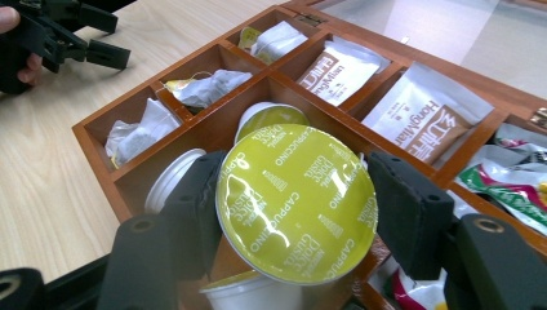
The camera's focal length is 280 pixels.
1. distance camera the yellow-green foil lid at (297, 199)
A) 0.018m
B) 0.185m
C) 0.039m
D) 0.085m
D)
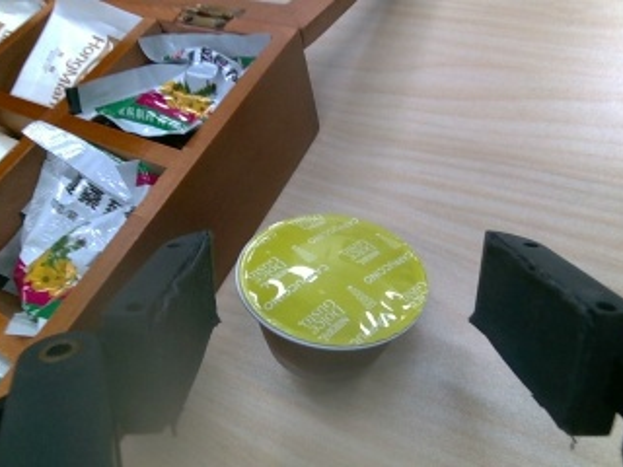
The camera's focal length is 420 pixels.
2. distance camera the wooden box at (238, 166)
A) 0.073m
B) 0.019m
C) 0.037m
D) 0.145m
D)
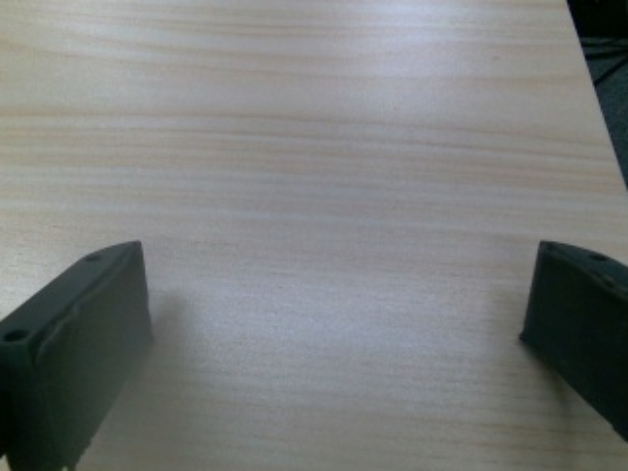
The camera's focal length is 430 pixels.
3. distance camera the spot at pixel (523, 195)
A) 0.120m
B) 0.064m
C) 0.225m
A)
